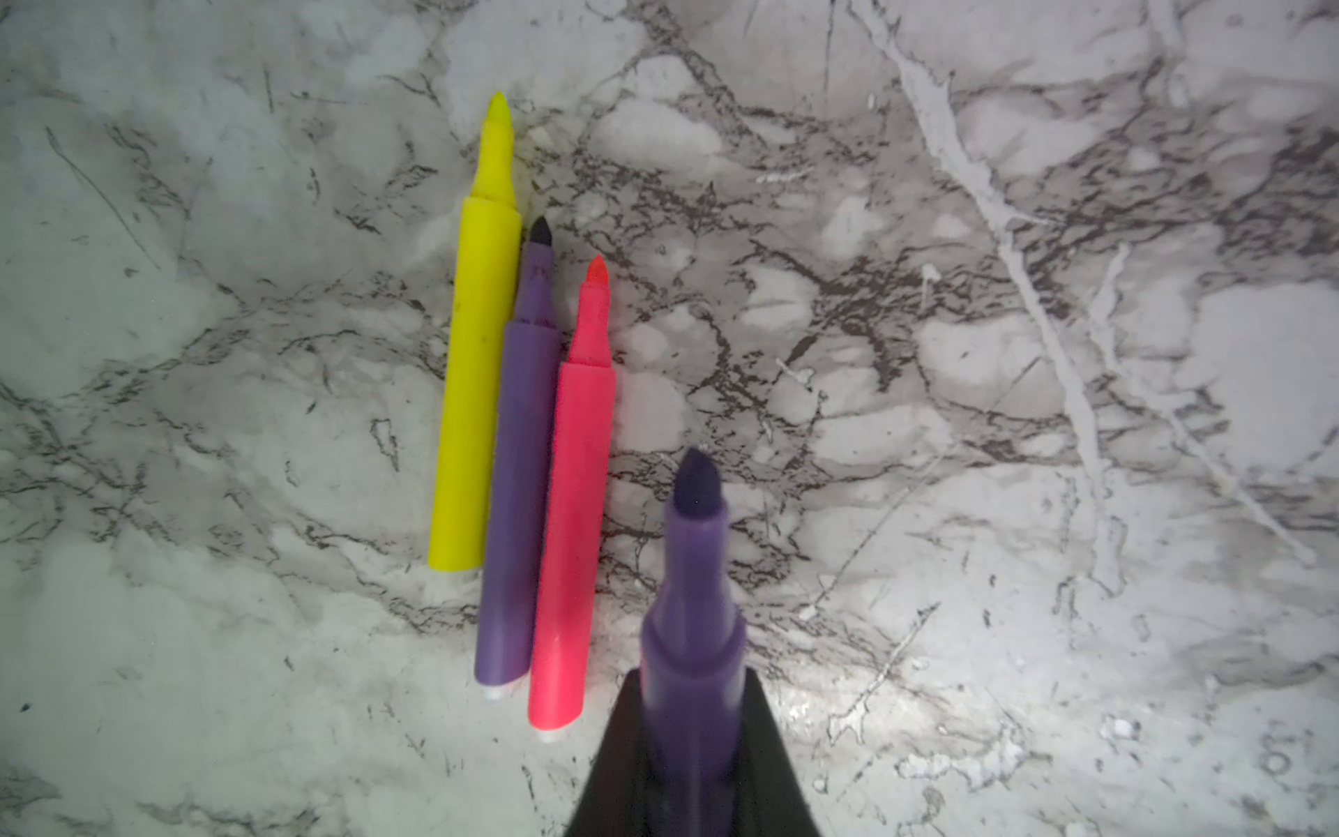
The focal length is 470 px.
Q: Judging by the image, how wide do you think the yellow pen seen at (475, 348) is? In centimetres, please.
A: 1.3 centimetres
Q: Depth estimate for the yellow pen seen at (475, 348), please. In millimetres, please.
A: 124 millimetres
